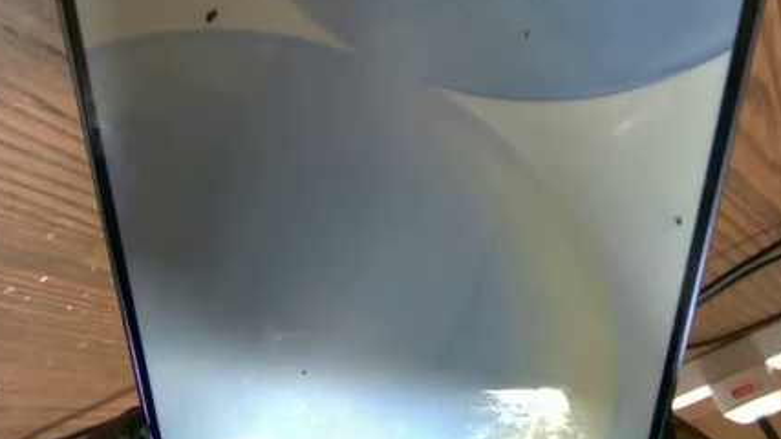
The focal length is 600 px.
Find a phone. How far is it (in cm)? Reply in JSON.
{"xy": [410, 92], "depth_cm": 6.7}
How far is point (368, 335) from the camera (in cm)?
7.8
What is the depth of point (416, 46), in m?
0.07
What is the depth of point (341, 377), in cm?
8.1
